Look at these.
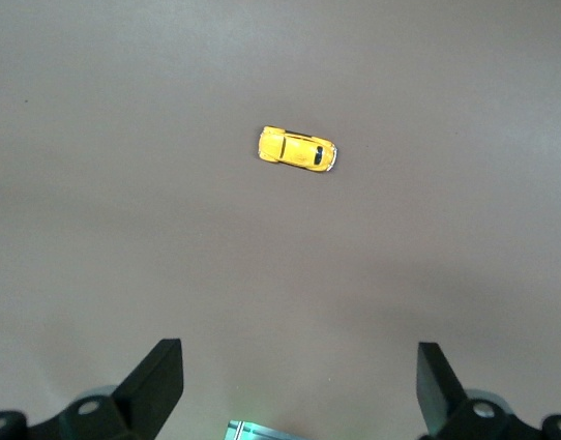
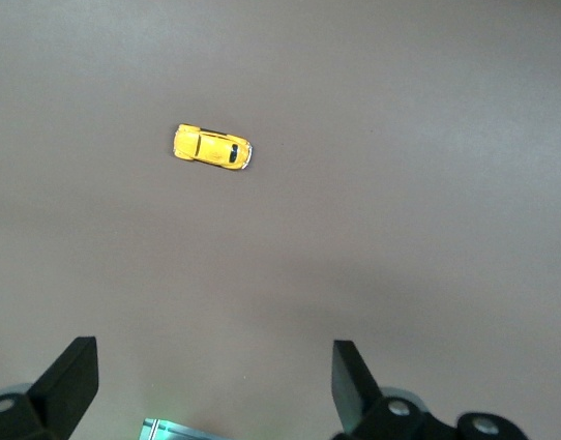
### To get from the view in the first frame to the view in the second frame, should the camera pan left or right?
Right

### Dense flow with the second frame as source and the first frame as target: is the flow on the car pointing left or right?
Right

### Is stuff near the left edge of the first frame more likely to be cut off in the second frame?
Yes

